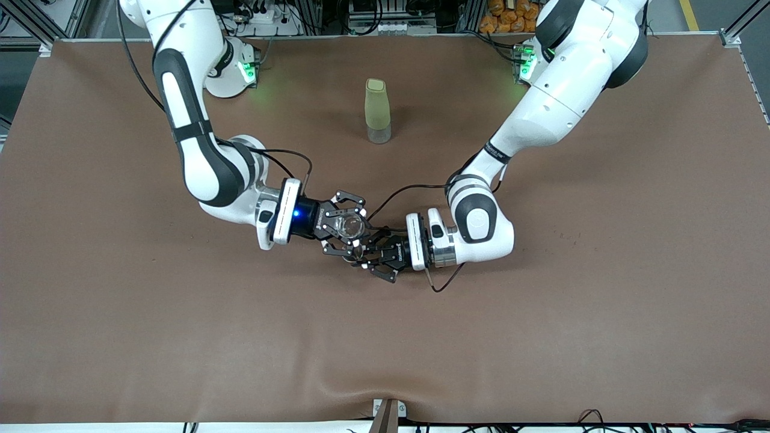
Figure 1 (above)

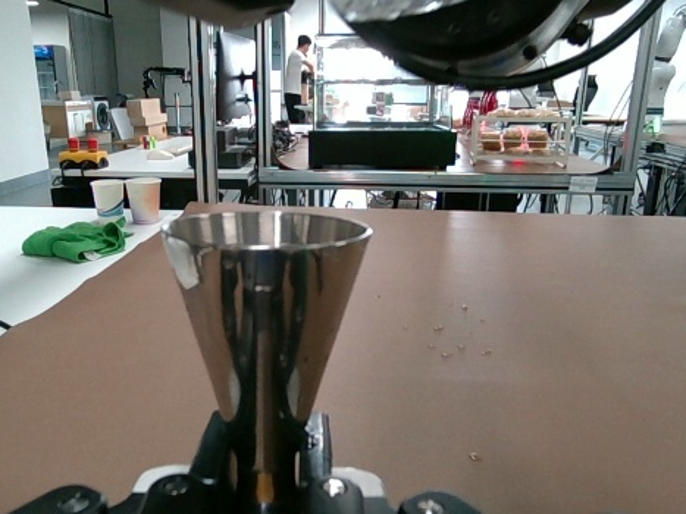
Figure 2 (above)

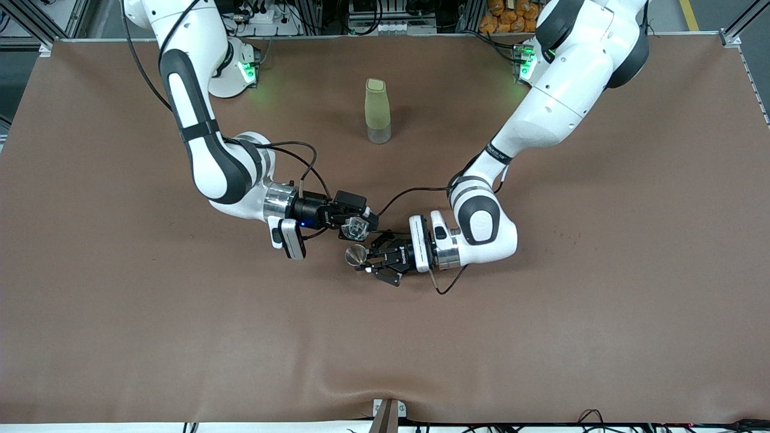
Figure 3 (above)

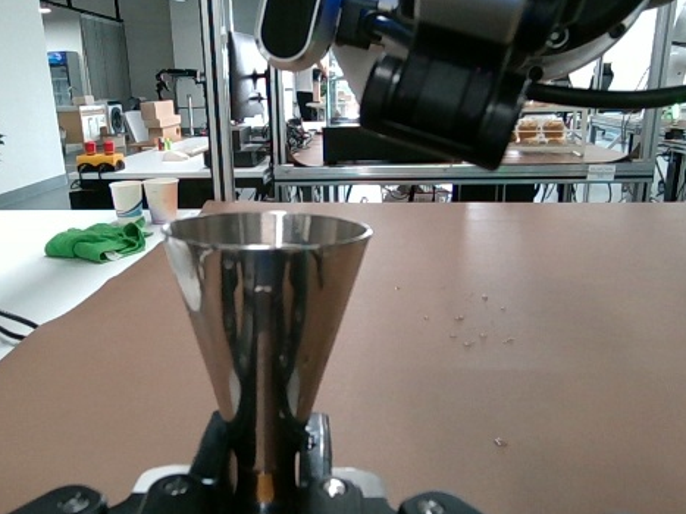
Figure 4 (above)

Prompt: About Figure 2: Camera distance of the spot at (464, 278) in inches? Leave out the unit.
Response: 32.6

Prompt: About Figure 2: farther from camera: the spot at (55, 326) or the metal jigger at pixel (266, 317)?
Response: spot at (55, 326)

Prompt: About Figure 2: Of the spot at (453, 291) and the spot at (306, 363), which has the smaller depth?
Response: spot at (306, 363)

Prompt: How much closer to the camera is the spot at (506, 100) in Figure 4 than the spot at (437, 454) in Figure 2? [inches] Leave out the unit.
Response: 10.0

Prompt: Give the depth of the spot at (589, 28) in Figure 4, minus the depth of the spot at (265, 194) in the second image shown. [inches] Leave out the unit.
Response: -65.8

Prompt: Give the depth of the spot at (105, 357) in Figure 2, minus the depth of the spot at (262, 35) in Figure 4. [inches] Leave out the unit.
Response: 13.4

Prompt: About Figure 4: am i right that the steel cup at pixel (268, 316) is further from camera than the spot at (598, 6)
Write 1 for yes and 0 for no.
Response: 0

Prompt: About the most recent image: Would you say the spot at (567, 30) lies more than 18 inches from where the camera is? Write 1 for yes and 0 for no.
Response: 0

